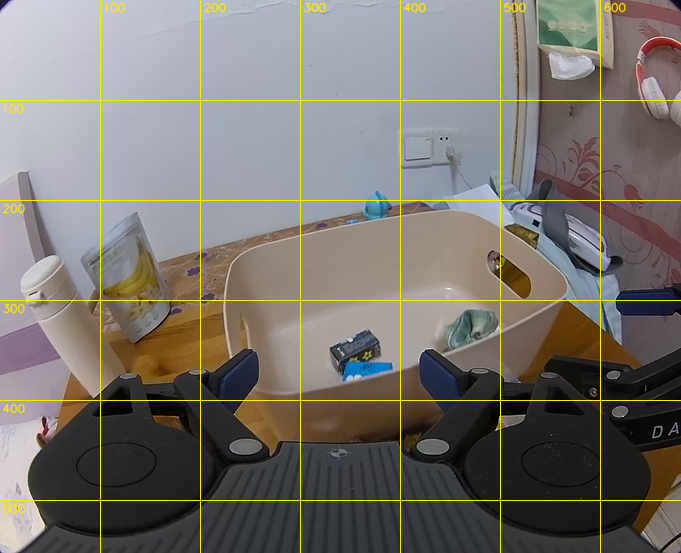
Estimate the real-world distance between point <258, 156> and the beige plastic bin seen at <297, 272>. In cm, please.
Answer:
31.7
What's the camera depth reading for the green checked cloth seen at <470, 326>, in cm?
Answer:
28.5
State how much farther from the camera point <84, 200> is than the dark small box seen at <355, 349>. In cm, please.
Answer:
13.2
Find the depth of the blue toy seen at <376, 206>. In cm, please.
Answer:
58.8
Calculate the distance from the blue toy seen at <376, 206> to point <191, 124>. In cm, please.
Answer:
38.1
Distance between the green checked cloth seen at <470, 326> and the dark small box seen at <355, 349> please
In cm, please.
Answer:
11.9
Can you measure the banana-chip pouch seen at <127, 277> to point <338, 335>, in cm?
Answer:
29.7
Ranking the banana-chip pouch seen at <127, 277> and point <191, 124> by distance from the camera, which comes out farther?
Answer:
point <191, 124>
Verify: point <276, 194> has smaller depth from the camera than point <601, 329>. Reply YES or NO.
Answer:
NO
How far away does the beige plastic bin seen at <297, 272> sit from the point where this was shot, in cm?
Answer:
36.1
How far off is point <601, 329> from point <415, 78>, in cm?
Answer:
59.4
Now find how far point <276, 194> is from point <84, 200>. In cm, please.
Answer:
40.1
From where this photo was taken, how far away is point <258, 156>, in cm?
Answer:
55.7
